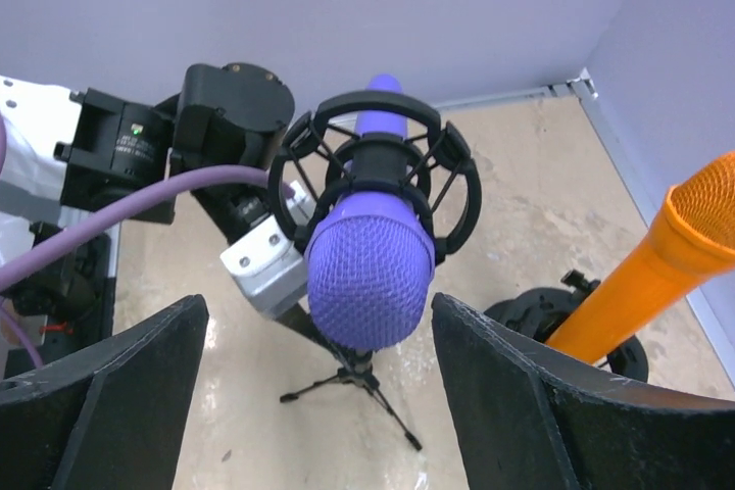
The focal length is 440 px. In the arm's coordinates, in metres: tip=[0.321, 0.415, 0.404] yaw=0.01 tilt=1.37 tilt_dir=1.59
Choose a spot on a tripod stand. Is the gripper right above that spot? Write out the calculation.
Tripod stand: at (293, 324)
Where the gripper would land: (338, 462)
Error right in the image: about -0.026 m
Error up in the image: about 0.066 m
Image right, in the arm's axes = (cos(yaw), sin(yaw)) = (cos(0.01), sin(0.01)) = (1.000, 0.010)
Image up, in the arm's axes = (-sin(yaw), cos(yaw)) = (-0.010, 1.000)
Move = error right * image right + error up * image up = -0.026 * (1.000, 0.010) + 0.066 * (-0.010, 1.000) = (-0.027, 0.066) m
Target = tip + move = (0.321, 0.415) + (-0.027, 0.066) = (0.294, 0.481) m
Length of the move = sqrt((-0.027)^2 + 0.066^2) = 0.071 m
Lined up (within 0.02 m)? 0.071 >= 0.02, so no
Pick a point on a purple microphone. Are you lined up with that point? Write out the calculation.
Purple microphone: at (369, 254)
Where the gripper would land: (338, 462)
Error right in the image: about 0.018 m
Error up in the image: about 0.021 m
Image right, in the arm's axes = (cos(yaw), sin(yaw)) = (cos(0.01), sin(0.01)) = (1.000, 0.010)
Image up, in the arm's axes = (-sin(yaw), cos(yaw)) = (-0.010, 1.000)
Move = error right * image right + error up * image up = 0.018 * (1.000, 0.010) + 0.021 * (-0.010, 1.000) = (0.018, 0.021) m
Target = tip + move = (0.321, 0.415) + (0.018, 0.021) = (0.339, 0.436) m
Length of the move = sqrt(0.018^2 + 0.021^2) = 0.028 m
Lined up (within 0.02 m)? 0.028 >= 0.02, so no
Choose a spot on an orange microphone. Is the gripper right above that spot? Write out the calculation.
Orange microphone: at (690, 249)
Where the gripper would land: (338, 462)
Error right in the image: about 0.179 m
Error up in the image: about 0.055 m
Image right, in the arm's axes = (cos(yaw), sin(yaw)) = (cos(0.01), sin(0.01)) = (1.000, 0.010)
Image up, in the arm's axes = (-sin(yaw), cos(yaw)) = (-0.010, 1.000)
Move = error right * image right + error up * image up = 0.179 * (1.000, 0.010) + 0.055 * (-0.010, 1.000) = (0.178, 0.057) m
Target = tip + move = (0.321, 0.415) + (0.178, 0.057) = (0.499, 0.472) m
Length of the move = sqrt(0.178^2 + 0.057^2) = 0.187 m
Lined up (within 0.02 m)? 0.187 >= 0.02, so no
